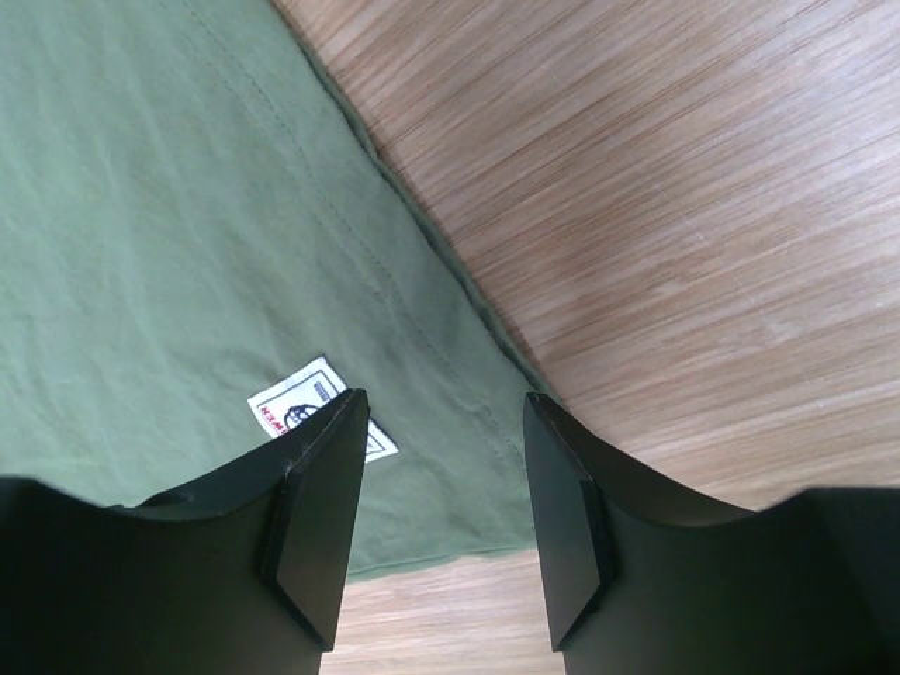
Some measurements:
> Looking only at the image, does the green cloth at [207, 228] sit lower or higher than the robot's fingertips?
Higher.
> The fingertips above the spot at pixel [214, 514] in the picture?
Yes.
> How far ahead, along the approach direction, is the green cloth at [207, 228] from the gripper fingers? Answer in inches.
1.9 in.
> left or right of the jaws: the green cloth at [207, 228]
Left.
